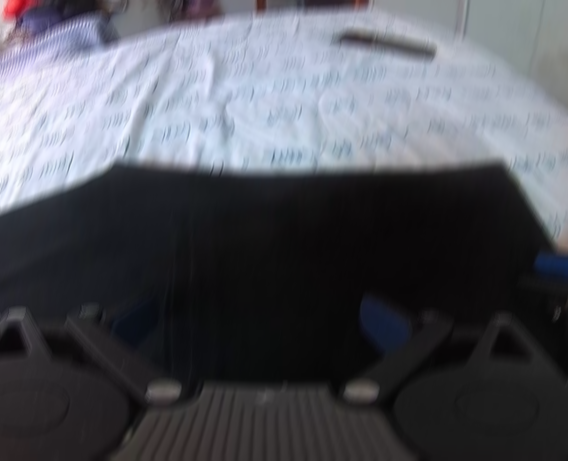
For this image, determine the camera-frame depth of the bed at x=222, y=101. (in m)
The depth of the bed at x=222, y=101 is 0.326 m.

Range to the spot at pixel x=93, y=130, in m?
Relative to the camera, the spot at pixel x=93, y=130 sits at a depth of 0.304 m.

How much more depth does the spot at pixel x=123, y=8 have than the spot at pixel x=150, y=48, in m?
Compared with the spot at pixel x=150, y=48, the spot at pixel x=123, y=8 is farther from the lens by 1.023 m.

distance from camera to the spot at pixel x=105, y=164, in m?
Seen from the camera, the spot at pixel x=105, y=164 lies at a depth of 0.258 m.

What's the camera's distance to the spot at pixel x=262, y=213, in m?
The spot at pixel x=262, y=213 appears at a camera distance of 0.201 m.

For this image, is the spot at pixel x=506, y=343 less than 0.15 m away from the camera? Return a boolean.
True

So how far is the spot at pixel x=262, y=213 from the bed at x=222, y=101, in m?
The estimated distance from the bed at x=222, y=101 to the spot at pixel x=262, y=213 is 0.182 m.

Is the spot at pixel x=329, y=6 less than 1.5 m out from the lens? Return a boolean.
False

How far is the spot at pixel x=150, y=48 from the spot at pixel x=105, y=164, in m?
The Euclidean distance from the spot at pixel x=150, y=48 to the spot at pixel x=105, y=164 measures 0.367 m.

